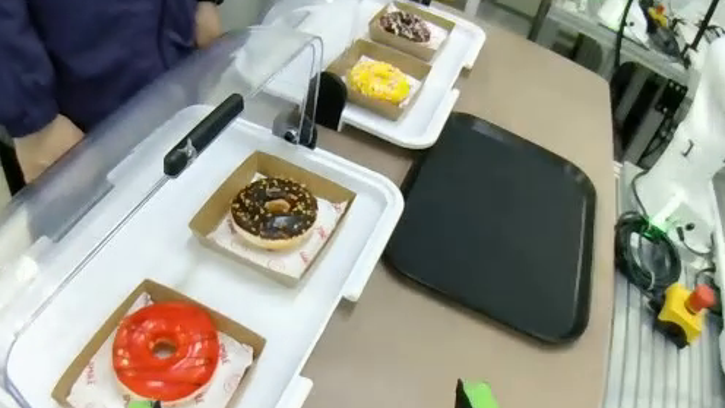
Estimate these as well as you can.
A horizontal scan of the image sees the red donut at (165, 347) before the yellow donut at (376, 79). At which edge, left or right, does the scan finish?
Answer:
right
If a flashlight at the red donut at (165, 347) were aimed straight at the yellow donut at (376, 79), which way across the photo would its beam point, left or right?
Answer:
right
Panning which way, left or right, would carry the black tray at (493, 233) out of view before it ever reaches the centre?
Answer:
left
